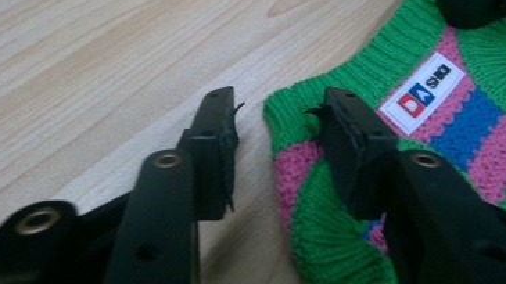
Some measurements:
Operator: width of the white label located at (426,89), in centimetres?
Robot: about 1.4 centimetres
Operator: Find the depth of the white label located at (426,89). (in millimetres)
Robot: about 111 millimetres
